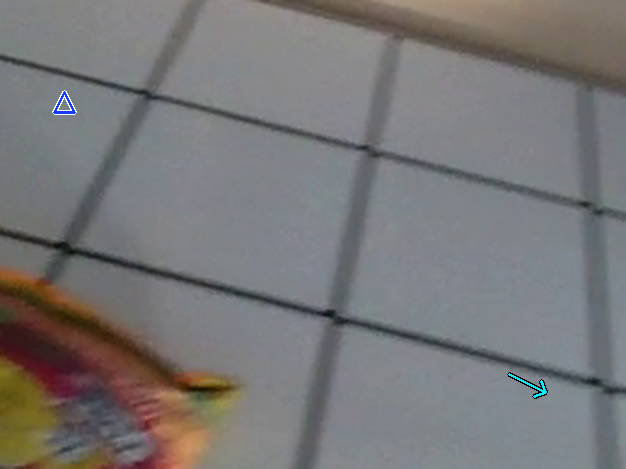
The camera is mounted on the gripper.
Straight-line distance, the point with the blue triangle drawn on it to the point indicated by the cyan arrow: 9.0 in.
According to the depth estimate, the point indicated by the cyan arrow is 13.2 in from the camera.
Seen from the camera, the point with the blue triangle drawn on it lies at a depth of 16.0 in.
